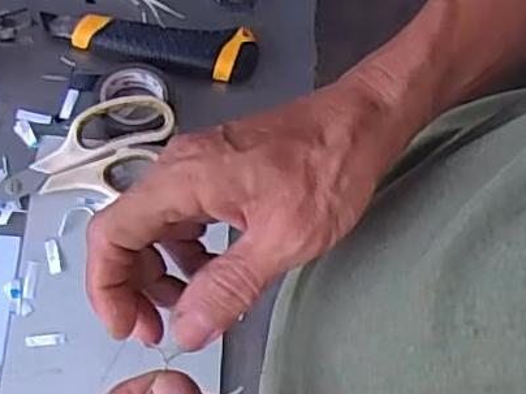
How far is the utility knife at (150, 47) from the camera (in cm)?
56.0
